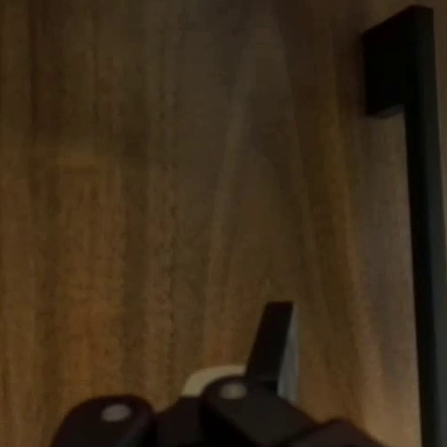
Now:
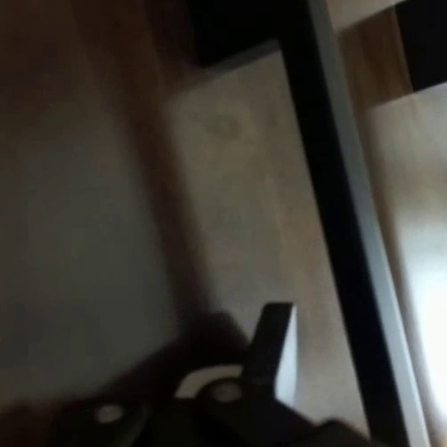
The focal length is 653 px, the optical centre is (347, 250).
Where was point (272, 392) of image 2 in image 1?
on the gripper
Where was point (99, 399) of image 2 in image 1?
on the gripper
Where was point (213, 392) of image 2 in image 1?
on the gripper
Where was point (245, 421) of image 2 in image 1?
on the gripper
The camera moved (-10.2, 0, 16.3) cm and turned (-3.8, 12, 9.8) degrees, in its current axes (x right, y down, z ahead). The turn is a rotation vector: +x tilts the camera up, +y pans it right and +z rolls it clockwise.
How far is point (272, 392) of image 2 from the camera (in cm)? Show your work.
In image 1: it moves with the camera, so can't triangulate
Estimated depth ≈ 11.7 cm
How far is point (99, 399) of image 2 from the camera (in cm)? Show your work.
In image 1: it moves with the camera, so can't triangulate
Estimated depth ≈ 11.7 cm
